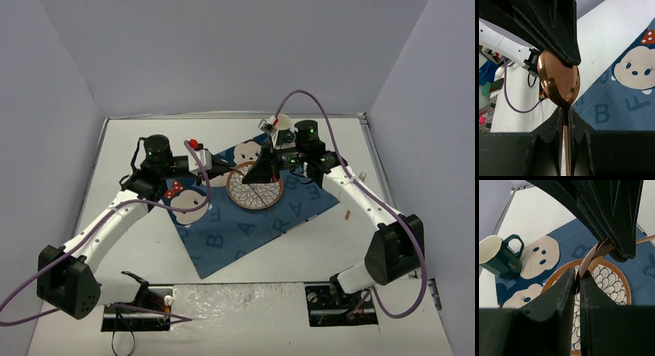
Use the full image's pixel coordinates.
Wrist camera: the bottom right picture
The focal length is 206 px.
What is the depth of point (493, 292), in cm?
55.8
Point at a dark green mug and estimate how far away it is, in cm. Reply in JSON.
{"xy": [496, 255], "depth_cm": 47.9}
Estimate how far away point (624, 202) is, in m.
0.179
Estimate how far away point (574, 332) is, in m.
0.413
